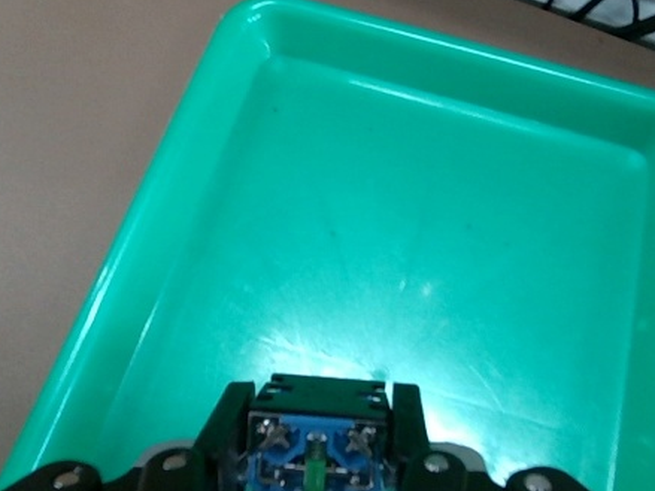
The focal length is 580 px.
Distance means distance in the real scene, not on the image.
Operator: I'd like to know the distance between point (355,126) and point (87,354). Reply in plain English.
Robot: Somewhere around 16.4 centimetres.
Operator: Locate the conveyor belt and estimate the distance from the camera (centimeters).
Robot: The camera can't see the conveyor belt from here.
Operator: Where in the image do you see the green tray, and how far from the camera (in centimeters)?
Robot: (448,224), 27.9 centimetres
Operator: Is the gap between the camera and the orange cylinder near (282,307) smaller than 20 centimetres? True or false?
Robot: I don't see the orange cylinder anywhere in the frame.
